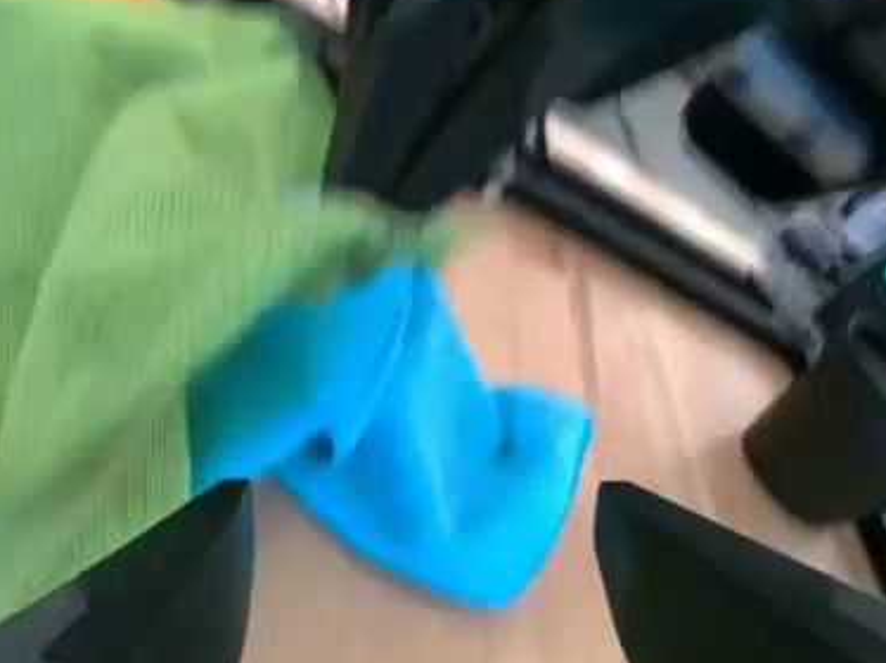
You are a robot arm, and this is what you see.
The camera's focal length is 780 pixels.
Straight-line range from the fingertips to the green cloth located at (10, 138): 27 centimeters.
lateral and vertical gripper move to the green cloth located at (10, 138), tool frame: 15 centimeters left, 4 centimeters up.
